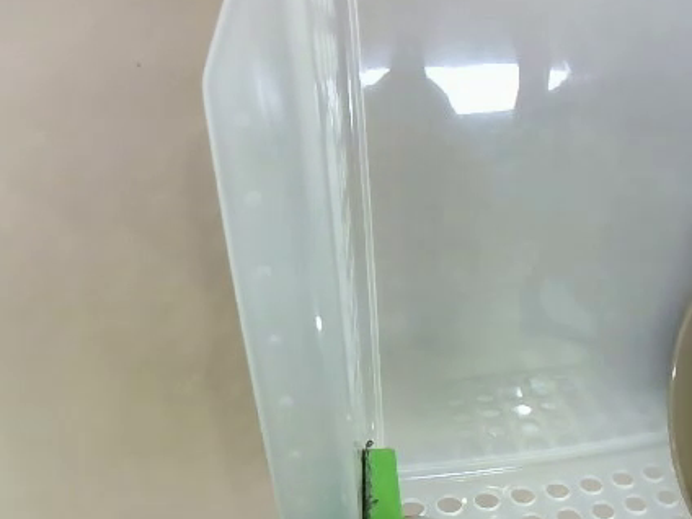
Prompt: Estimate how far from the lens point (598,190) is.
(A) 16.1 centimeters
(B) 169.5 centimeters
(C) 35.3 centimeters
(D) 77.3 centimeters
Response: (A)

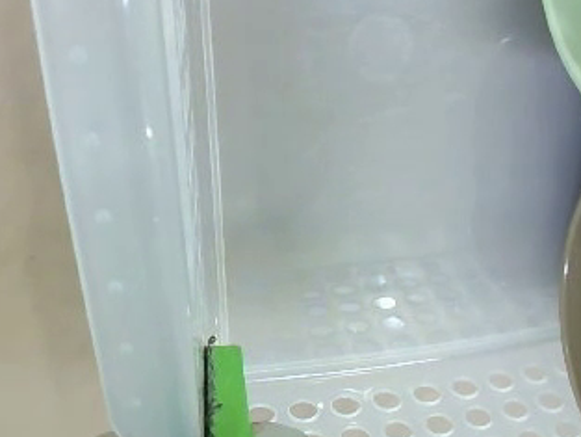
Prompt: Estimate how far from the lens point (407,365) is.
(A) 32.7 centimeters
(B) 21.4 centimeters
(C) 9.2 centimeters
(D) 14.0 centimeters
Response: (B)

